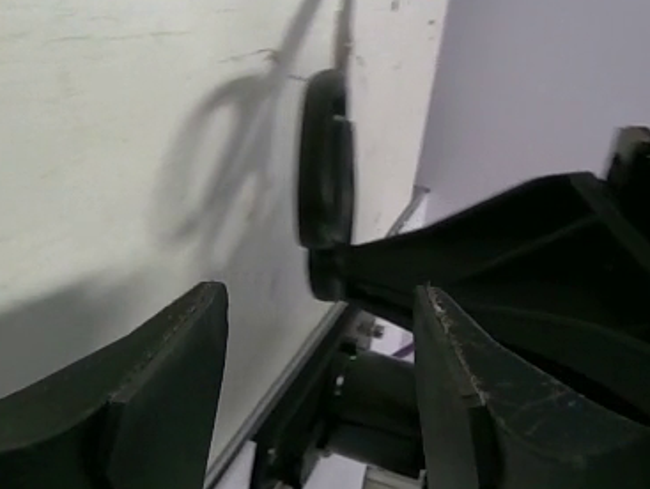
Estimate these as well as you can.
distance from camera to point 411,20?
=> Looks like 42cm.
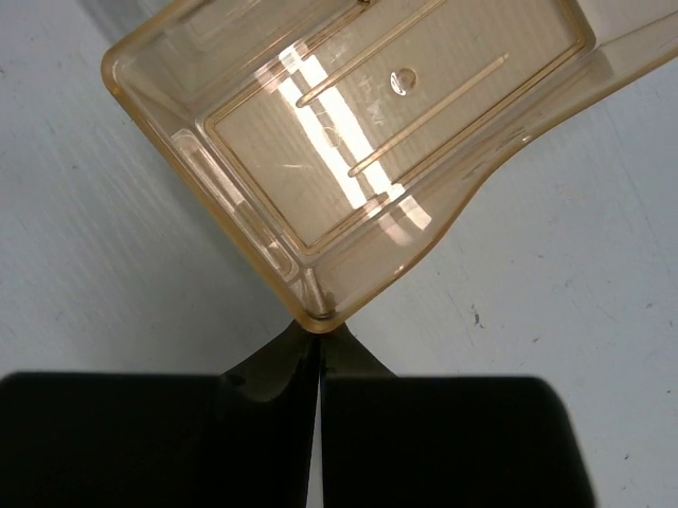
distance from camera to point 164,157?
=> Looks like 14cm.
